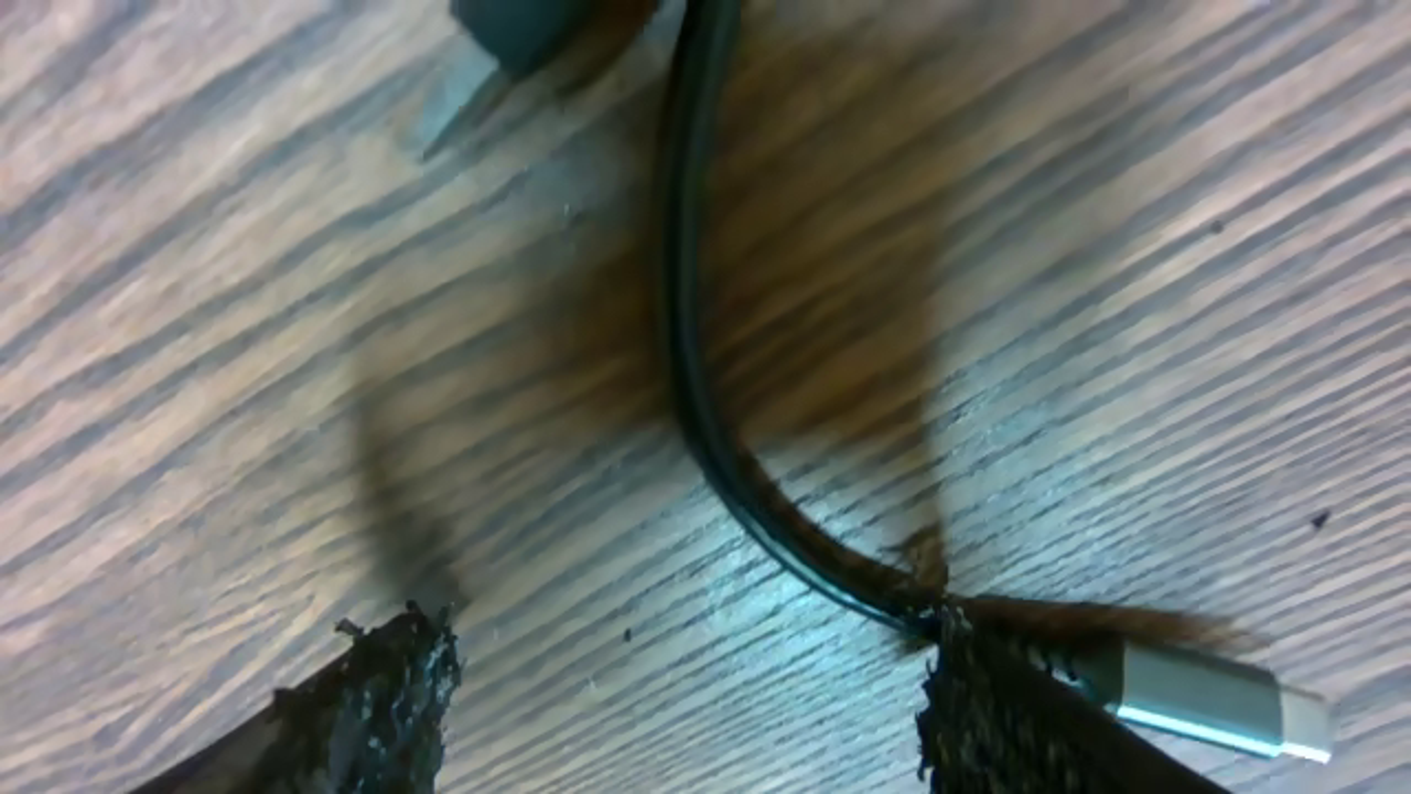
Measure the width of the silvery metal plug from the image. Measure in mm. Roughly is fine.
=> 12 millimetres.
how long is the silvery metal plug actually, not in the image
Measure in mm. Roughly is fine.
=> 41 millimetres.
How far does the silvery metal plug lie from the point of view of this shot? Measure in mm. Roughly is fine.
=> 96 millimetres.
